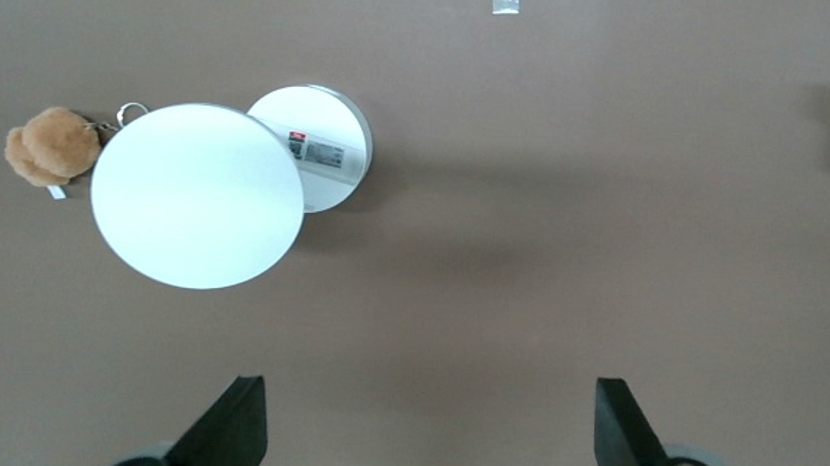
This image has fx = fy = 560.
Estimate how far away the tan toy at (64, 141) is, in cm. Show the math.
Actual size ~ 7.9 cm
Edge pixels: (15, 170), (95, 124)
Apparent size = sqrt((95 - 15)**2 + (170 - 124)**2) = 92 px
Depth = focal length * actual size / apparent size = 560 * 7.9 / 92 = 48.1 cm
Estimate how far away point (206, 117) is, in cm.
31.8
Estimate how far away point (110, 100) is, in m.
0.530
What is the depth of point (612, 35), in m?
0.528
